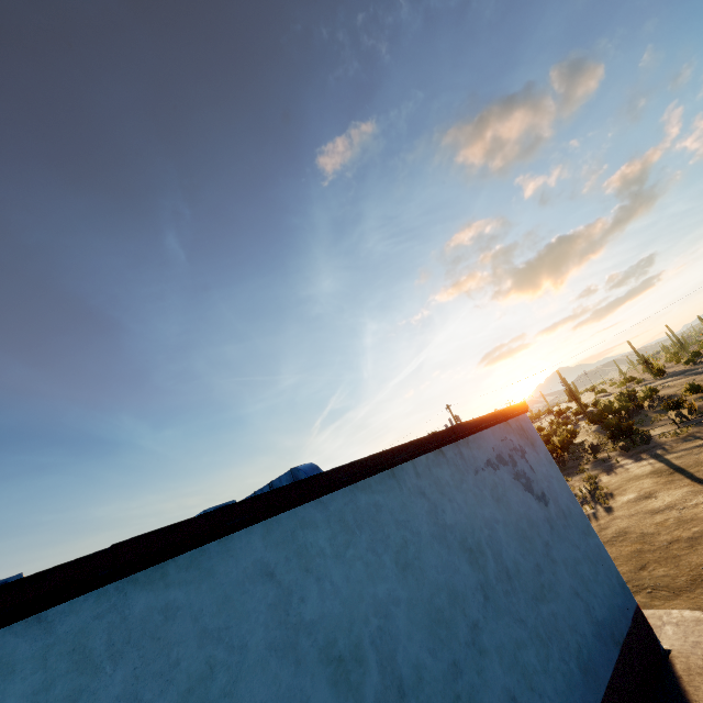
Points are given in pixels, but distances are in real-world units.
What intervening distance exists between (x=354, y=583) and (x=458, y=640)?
1.62 m

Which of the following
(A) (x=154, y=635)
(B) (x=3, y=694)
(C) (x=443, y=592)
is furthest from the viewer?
(C) (x=443, y=592)

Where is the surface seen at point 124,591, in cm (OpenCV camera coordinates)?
(-182, 193, 283)

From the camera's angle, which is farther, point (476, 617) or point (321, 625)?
point (476, 617)

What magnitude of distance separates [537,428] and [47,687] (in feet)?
221

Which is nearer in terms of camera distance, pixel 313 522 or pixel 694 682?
pixel 313 522

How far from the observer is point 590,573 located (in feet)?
21.2

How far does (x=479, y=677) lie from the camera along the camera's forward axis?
4.18 metres

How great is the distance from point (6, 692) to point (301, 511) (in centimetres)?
242

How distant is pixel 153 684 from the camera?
8.71 ft

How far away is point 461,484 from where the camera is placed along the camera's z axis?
18.8ft

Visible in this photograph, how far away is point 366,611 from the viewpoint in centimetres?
383

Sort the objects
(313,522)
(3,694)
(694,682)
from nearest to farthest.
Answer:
(3,694)
(313,522)
(694,682)

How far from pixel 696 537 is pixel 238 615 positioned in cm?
1292

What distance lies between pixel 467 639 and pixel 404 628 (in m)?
1.01

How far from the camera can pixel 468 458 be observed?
6.16 metres

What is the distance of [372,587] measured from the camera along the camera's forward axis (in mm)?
4008

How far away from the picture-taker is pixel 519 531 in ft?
19.5

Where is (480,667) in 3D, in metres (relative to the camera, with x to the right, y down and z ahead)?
(1.56, 3.83, 4.26)

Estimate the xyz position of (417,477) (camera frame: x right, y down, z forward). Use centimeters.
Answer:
(99, 188, 526)

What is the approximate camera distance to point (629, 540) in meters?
11.4

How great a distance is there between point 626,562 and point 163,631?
41.3 feet
